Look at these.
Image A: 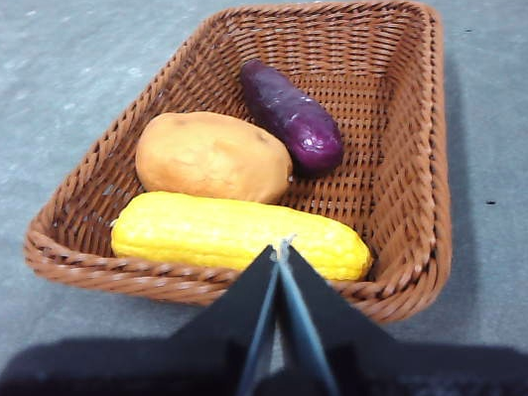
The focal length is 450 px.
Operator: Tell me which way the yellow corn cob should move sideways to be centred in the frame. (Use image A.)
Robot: right
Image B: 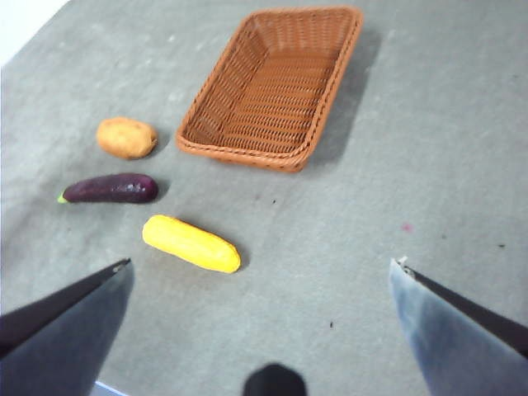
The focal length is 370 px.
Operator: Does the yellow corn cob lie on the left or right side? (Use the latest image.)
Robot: left
